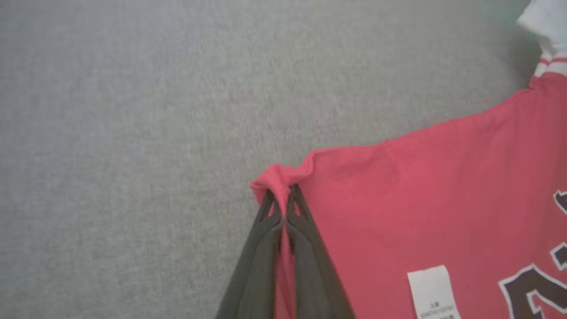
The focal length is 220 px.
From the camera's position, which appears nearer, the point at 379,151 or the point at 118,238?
the point at 118,238

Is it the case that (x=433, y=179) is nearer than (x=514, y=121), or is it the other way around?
(x=433, y=179)

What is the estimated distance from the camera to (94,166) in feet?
0.377

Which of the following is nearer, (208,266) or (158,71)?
(208,266)

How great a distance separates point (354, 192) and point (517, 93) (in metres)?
0.177

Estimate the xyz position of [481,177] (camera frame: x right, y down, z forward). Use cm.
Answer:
(13.4, 0.6, 14.1)

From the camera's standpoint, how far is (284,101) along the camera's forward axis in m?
0.141

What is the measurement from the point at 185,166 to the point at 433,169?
0.503ft

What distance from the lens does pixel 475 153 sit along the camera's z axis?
146 millimetres

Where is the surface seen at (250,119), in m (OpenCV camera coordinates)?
(-0.020, -0.030, 0.134)

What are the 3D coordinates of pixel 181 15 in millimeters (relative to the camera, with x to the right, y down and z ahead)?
(-76, -115, 157)

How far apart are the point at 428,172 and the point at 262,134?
0.109m

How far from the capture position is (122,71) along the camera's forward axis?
136 mm

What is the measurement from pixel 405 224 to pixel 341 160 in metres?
0.053

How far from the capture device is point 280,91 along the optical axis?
0.468 ft

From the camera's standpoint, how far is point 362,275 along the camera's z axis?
0.375ft

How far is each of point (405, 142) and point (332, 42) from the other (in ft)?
0.302

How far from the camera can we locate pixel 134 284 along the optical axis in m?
0.102

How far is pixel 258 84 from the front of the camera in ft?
0.467

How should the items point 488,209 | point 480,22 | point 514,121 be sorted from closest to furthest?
1. point 488,209
2. point 514,121
3. point 480,22

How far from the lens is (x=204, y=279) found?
0.348 ft

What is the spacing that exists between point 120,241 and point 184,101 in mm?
85

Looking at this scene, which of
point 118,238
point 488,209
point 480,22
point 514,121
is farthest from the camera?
point 480,22
